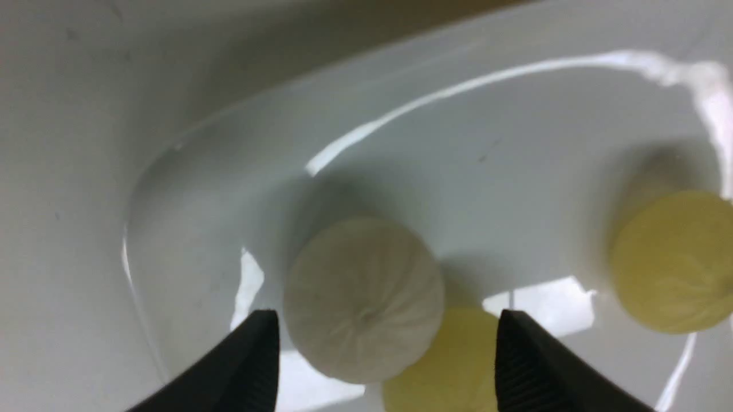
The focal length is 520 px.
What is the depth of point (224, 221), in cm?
16.7
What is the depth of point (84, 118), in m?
0.152
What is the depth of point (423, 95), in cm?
16.7
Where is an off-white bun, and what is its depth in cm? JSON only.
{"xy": [365, 293], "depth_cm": 14.8}
